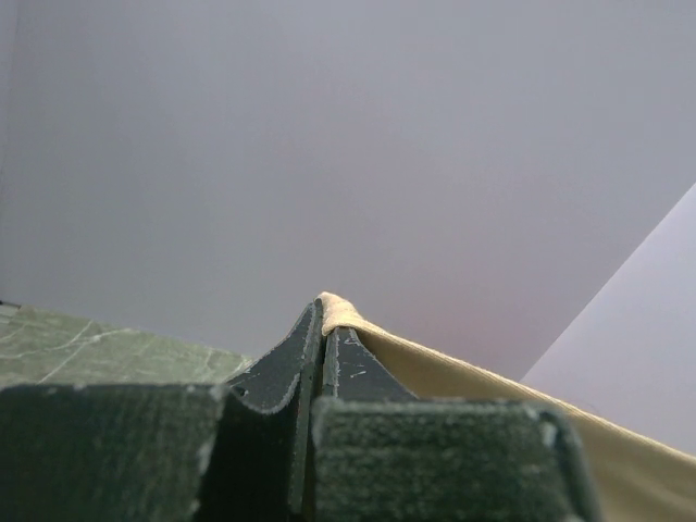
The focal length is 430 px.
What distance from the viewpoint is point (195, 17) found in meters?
0.59

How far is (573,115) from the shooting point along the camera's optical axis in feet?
2.52

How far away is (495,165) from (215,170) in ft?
1.66

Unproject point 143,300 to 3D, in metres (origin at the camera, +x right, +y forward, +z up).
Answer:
(-0.386, 0.805, -0.070)

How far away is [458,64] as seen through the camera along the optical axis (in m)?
0.69

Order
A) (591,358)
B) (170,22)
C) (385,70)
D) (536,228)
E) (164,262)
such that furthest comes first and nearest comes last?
(591,358), (536,228), (164,262), (385,70), (170,22)

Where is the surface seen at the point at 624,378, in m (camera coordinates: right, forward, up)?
(0.590, 0.892, -0.244)

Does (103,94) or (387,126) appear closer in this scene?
(103,94)

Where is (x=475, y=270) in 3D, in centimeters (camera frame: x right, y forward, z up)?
(27.9, 91.7, -1.4)

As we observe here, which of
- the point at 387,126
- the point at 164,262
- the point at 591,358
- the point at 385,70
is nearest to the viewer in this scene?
the point at 385,70

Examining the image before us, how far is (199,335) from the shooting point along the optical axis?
34.17 inches

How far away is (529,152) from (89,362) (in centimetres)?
86.9

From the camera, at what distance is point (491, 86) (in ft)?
2.34

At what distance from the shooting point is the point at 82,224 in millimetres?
712

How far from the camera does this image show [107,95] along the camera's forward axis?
62.1 centimetres

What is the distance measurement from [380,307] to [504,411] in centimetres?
89.3

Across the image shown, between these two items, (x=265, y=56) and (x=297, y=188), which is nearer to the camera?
(x=265, y=56)

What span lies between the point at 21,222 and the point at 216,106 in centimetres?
37.9

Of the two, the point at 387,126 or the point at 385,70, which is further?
the point at 387,126

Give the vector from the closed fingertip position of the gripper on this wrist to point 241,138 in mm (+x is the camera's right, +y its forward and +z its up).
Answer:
(-164, 540, 221)

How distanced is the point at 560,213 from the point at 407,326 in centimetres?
40.3

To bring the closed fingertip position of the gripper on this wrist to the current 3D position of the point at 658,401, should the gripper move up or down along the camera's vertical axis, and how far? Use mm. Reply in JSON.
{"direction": "down", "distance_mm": 253}

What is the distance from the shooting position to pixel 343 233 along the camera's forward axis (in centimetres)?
81.1

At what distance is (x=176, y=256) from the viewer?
0.77 m

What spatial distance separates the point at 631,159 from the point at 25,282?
45.83 inches

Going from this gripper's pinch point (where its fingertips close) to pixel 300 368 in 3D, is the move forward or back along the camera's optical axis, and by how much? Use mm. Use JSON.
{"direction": "back", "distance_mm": 59}

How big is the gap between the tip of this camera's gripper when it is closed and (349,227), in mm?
665
